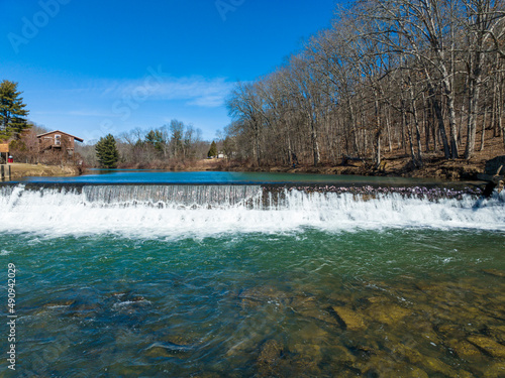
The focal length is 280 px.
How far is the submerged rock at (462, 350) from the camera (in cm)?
287.7
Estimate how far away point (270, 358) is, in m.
2.842
